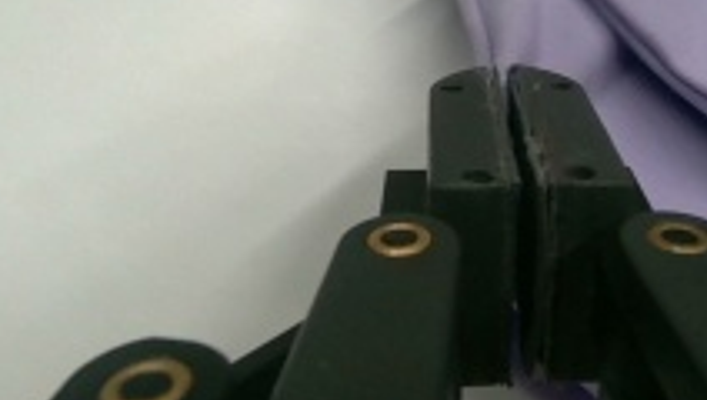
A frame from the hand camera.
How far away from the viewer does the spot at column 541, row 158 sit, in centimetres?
8.7 centimetres.
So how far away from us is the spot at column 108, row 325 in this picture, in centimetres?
11.8 centimetres.
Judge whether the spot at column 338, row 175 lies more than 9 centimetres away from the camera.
Yep.
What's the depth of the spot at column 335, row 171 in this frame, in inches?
5.1 inches.
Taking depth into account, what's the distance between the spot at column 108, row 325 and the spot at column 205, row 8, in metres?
0.064 metres.
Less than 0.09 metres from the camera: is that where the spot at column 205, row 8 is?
Nope.
